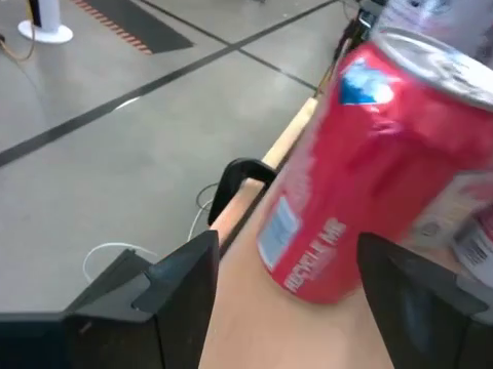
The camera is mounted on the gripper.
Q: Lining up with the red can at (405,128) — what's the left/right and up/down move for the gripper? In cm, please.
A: Right: 3.3 cm, up: 3.8 cm.
